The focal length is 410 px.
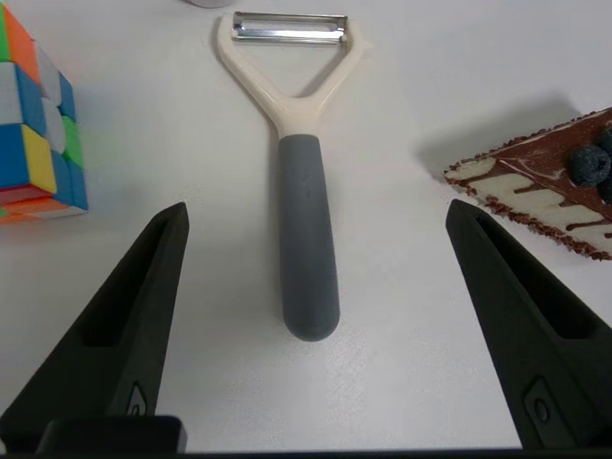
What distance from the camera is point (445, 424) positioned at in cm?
19.5

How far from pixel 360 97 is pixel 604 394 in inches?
6.39

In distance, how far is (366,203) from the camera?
196mm

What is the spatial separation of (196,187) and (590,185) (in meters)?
0.162

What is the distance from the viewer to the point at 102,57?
0.575ft

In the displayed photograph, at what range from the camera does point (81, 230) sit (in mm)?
168

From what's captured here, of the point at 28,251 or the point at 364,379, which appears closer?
the point at 28,251

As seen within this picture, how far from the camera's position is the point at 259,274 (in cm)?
18.2

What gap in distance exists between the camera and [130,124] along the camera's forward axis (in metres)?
0.176

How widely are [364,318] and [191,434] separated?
90 millimetres

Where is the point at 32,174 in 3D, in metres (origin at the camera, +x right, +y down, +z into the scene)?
(-0.080, -0.016, 0.117)

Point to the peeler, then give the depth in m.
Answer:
(307,242), 0.169 m

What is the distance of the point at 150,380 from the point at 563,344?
80 millimetres

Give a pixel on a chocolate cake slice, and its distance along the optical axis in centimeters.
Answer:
(591, 178), 16.4 centimeters

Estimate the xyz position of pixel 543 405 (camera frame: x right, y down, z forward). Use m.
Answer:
(0.045, 0.033, 0.078)

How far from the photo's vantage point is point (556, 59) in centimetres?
22.6

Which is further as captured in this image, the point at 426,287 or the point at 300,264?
the point at 426,287

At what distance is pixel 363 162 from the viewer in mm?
197

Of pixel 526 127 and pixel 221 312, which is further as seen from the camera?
pixel 526 127
